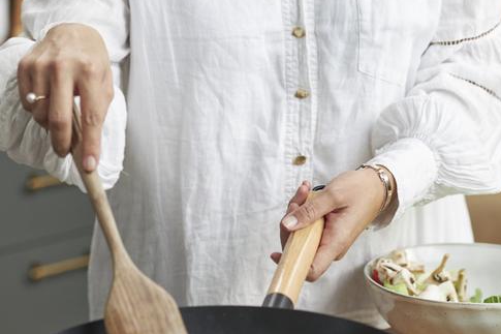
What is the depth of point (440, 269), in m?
1.71
